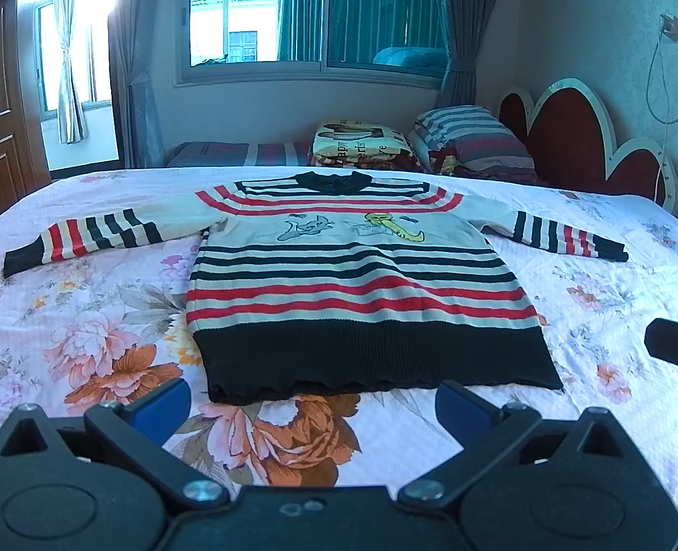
Work out which of the surface at [387, 28] and the surface at [456, 213] is closer to the camera.
a. the surface at [456, 213] b. the surface at [387, 28]
a
What's the depth to the surface at [589, 304]?
a. 99.6 centimetres b. 21.6 centimetres c. 46.4 centimetres d. 213.7 centimetres
c
distance camera the surface at [247, 478]
a. 42.1 centimetres b. 23.8 centimetres c. 13.5 centimetres
b
57 centimetres — is the surface at [252, 460] closer than that to the camera?
a. No b. Yes
b
Which one is more distant from the lens: the surface at [122, 353] or the surface at [566, 163]?
a. the surface at [566, 163] b. the surface at [122, 353]
a
What is the distance between the surface at [566, 163] and the surface at [247, 478], measured point to point?
a. 380.9 centimetres b. 189.9 centimetres c. 1532.3 centimetres d. 763.9 centimetres
b
Between the surface at [252, 460] and the surface at [387, 28], what's the distance?
a. 234.4 centimetres b. 457.9 centimetres
a
